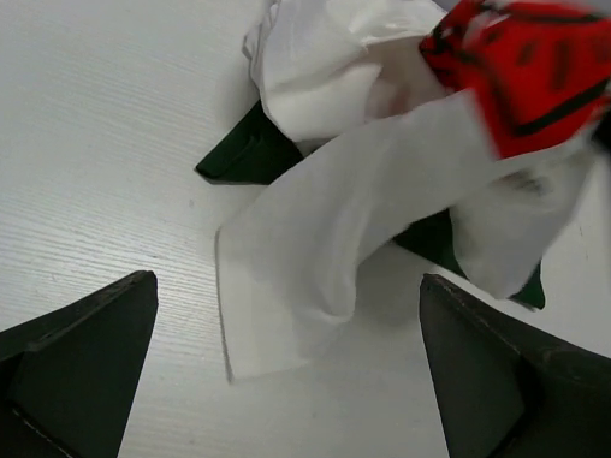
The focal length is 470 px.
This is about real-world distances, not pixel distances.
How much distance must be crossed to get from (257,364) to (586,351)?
29.6 cm

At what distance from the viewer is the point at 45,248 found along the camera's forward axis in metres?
0.310

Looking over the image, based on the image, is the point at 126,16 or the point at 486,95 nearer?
the point at 486,95

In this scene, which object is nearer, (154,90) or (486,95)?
(486,95)

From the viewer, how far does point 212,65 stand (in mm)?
410

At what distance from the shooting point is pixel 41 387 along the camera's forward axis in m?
0.086

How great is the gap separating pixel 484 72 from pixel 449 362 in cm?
17.2

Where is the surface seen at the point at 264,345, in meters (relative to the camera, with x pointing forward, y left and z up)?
(0.363, 0.032, -0.090)

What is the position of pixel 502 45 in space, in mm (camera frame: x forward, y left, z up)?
(236, -99, 92)

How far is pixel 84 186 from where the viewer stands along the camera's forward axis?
1.091 ft

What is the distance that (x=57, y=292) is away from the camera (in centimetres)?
30.6

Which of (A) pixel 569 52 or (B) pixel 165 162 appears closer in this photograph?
(A) pixel 569 52

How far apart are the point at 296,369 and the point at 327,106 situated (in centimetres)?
21.1

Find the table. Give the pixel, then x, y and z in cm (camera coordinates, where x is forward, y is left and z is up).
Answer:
[185, 280], at (34.9, 8.8, -3.8)

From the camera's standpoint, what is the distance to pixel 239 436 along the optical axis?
336 millimetres

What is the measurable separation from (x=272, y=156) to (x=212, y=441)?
0.745 ft

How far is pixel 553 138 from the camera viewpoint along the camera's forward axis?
0.220 m

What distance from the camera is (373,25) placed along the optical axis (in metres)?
0.398
